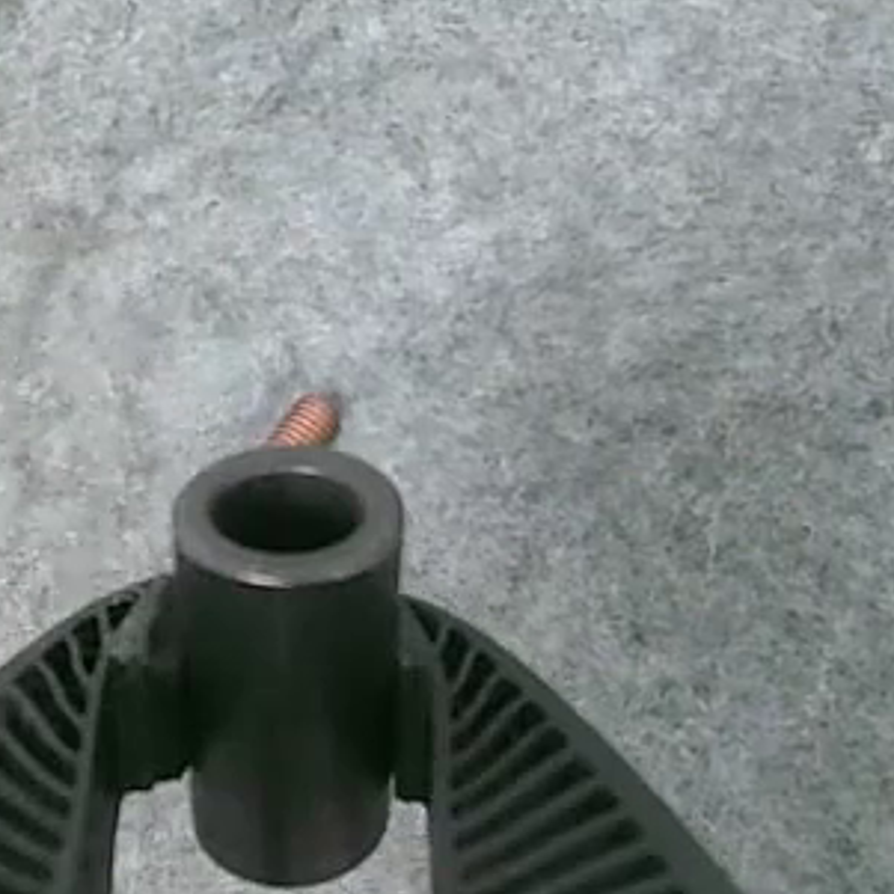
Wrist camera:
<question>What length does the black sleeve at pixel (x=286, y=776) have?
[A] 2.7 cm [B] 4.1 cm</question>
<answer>B</answer>
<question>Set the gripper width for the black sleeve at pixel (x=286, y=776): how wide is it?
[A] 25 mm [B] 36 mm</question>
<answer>A</answer>
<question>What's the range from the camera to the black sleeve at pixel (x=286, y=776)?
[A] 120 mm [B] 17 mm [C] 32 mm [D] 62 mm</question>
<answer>A</answer>
